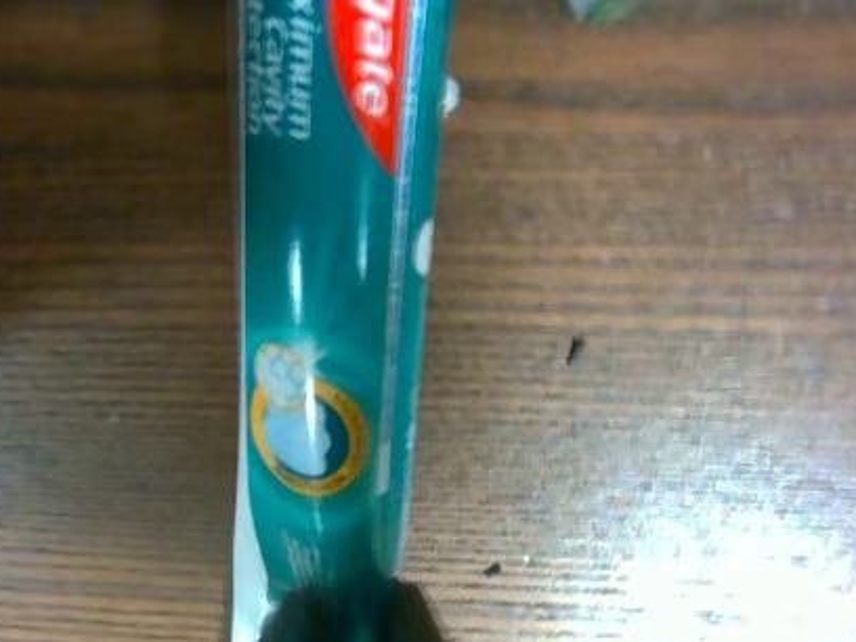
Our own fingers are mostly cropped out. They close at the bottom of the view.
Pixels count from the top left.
Along the gripper's own axes, the toothpaste tube at pixel (340, 55) is offset from the fingertips by 1 mm right, 72 mm up and 1 mm forward.
